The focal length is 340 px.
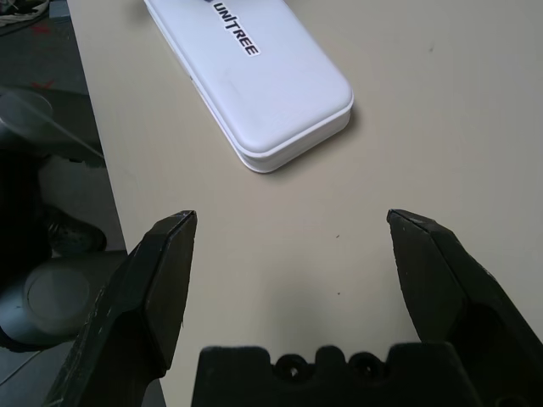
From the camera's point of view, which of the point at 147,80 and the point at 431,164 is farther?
the point at 147,80

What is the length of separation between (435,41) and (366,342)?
0.735 ft

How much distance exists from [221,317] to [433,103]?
20.8 cm

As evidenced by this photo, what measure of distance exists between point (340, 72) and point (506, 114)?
0.120 metres

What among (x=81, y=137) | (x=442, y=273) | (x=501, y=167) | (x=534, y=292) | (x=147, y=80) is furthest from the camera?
(x=81, y=137)

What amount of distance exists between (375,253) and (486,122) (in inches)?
4.84

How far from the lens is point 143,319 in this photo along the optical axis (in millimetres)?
76

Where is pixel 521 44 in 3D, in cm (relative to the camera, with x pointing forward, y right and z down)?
(24.5, 18.8, -11.7)

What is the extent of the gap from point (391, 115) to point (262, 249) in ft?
0.432

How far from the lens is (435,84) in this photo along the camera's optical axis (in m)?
0.243

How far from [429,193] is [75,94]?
0.471 metres

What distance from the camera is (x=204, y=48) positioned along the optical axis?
0.233m

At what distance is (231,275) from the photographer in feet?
0.698

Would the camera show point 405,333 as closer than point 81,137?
Yes

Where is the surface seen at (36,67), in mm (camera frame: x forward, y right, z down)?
(1233, -855, -506)

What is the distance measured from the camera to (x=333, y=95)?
0.714 ft

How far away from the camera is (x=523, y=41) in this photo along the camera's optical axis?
245mm

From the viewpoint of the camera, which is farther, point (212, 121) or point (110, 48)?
point (110, 48)

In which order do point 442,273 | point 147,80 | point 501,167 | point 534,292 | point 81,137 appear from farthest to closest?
point 81,137 → point 147,80 → point 501,167 → point 534,292 → point 442,273

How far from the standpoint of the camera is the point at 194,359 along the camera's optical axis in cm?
19.9

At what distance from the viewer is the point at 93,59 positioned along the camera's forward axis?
268 mm

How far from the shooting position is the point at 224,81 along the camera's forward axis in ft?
0.735

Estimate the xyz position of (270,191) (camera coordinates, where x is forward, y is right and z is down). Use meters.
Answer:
(0.228, 0.003, -0.008)
